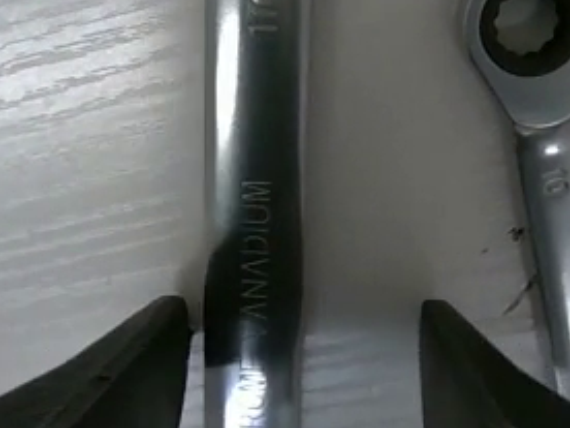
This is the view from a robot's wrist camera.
Question: What's the distance between pixel (445, 342) and the smaller silver wrench near (556, 168)?
Answer: 3.7 cm

Question: Which one is more distant from the lens: pixel (308, 398) or the large silver wrench near (252, 178)?
Answer: Pixel (308, 398)

Question: distance camera the smaller silver wrench near (556, 168)
Answer: 13.2 cm

Question: Pixel (203, 298) is how far from the camera?
Answer: 15.0 cm

Question: Is pixel (387, 207) less than 8 cm from the camera? Return a boolean.
Answer: False

